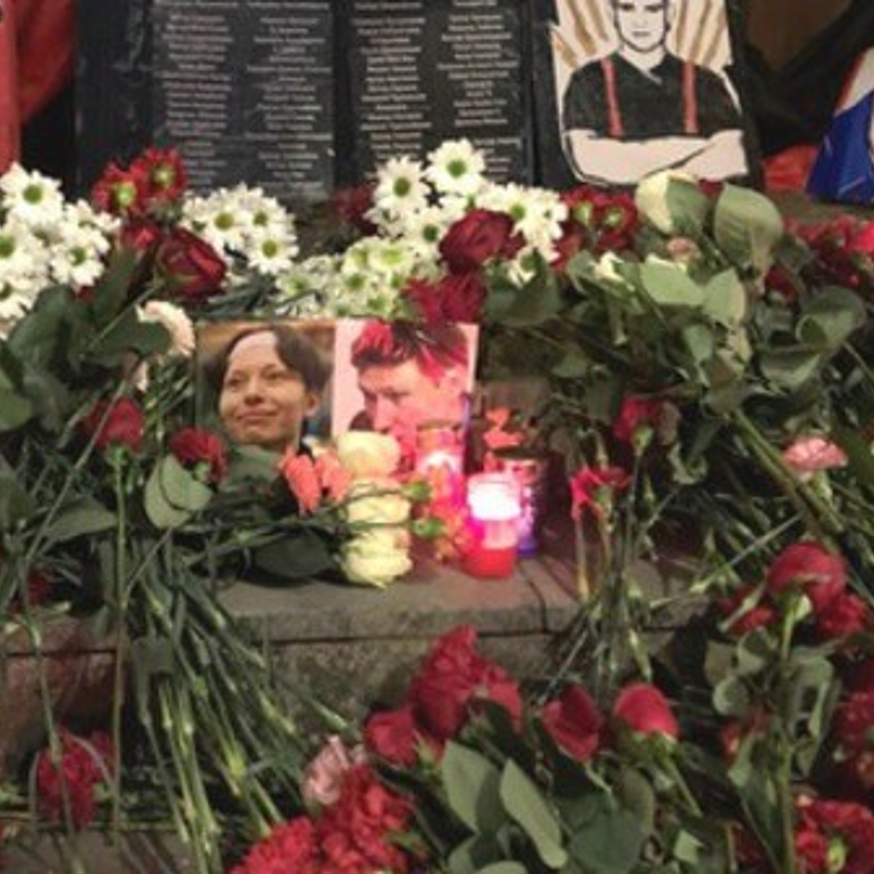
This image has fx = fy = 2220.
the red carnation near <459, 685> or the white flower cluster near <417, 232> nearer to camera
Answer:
The red carnation
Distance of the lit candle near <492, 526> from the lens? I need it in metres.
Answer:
Approx. 2.10 m
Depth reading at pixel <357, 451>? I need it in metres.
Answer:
Approx. 2.08 m
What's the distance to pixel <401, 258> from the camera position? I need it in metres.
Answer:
Approx. 2.29 m
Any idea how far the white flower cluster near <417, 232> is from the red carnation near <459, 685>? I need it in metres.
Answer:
Approx. 0.67 m
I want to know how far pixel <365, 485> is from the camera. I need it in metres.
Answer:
Approx. 2.07 m
